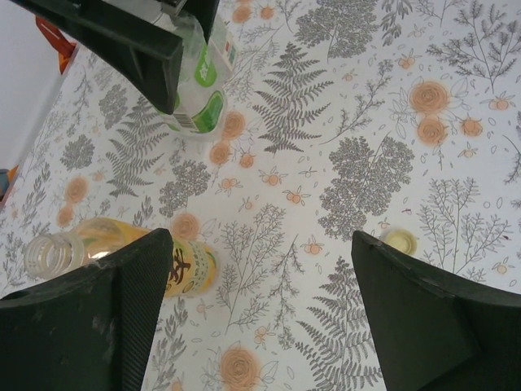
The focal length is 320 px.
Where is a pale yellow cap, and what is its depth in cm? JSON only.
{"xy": [400, 239], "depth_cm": 32.9}
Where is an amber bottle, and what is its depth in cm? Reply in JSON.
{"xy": [183, 269], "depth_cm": 29.4}
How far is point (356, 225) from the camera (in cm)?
34.5
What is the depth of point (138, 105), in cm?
47.5
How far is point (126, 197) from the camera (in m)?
0.44
